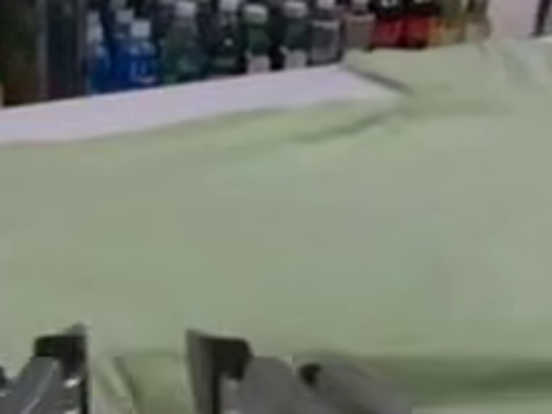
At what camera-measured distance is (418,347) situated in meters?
0.356

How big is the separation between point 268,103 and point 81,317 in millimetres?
253

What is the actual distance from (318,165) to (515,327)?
0.147m

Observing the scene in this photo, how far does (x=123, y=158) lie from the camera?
457 mm

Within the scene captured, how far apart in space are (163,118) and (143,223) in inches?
4.85

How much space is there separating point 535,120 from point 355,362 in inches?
11.41

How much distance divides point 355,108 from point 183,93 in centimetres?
11.0

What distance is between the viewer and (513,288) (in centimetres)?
40.3

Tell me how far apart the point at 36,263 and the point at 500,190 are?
260 millimetres

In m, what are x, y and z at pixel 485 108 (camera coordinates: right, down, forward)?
(0.133, -0.066, 0.579)

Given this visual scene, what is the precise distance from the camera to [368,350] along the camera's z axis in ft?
1.145

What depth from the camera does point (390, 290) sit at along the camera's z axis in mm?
388

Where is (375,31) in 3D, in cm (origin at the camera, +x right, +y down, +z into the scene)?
(17.5, -32.3, 156.7)

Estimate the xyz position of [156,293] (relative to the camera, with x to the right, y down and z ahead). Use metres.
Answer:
(-0.053, 0.038, 0.361)

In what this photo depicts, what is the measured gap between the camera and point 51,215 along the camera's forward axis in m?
0.399

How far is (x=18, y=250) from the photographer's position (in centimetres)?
37.1

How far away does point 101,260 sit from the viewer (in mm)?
374

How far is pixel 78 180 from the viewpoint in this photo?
1.413ft
